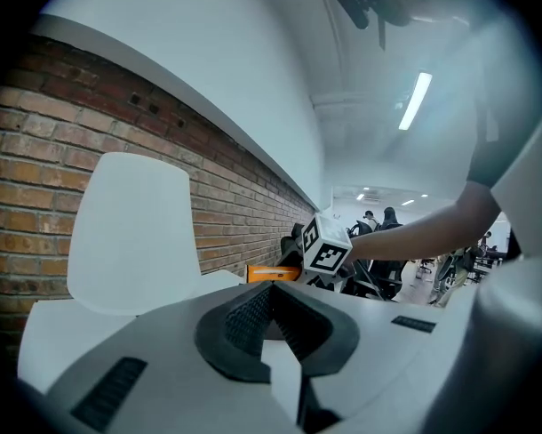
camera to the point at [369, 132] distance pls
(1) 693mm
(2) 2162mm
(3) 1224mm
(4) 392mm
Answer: (2) 2162mm
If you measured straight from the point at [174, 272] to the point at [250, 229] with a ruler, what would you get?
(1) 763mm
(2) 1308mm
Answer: (1) 763mm
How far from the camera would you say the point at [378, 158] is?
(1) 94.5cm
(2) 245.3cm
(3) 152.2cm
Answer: (2) 245.3cm
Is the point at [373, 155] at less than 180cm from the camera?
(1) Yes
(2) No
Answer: (2) No
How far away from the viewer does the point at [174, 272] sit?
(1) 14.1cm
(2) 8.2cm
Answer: (1) 14.1cm
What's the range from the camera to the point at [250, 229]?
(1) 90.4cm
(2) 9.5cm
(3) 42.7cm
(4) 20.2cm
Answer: (1) 90.4cm
